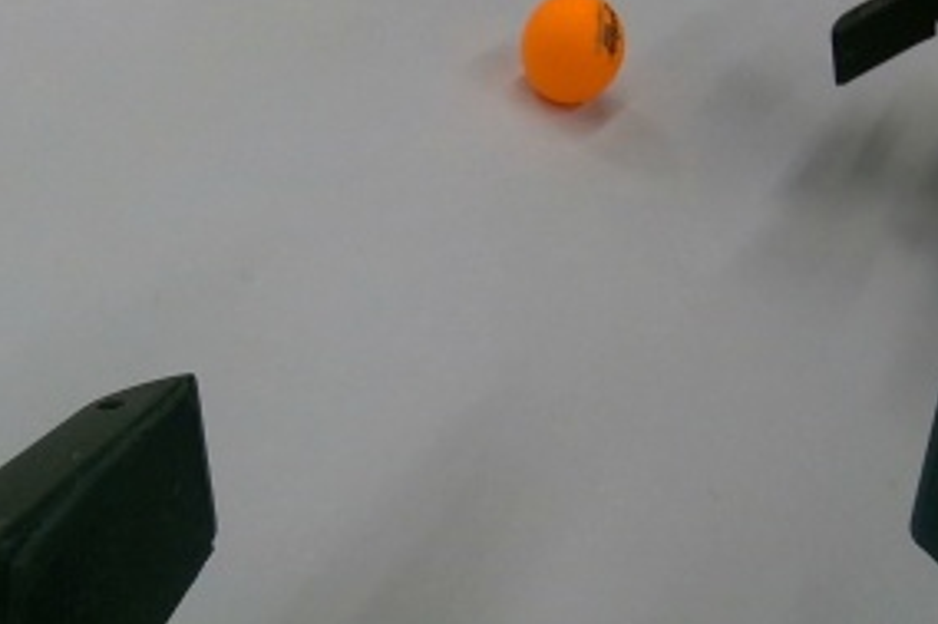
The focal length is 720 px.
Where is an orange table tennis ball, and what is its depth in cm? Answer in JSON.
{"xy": [569, 41], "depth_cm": 26.2}
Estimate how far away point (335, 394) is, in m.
0.192
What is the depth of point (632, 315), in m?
0.232
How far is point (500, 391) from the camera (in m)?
0.204
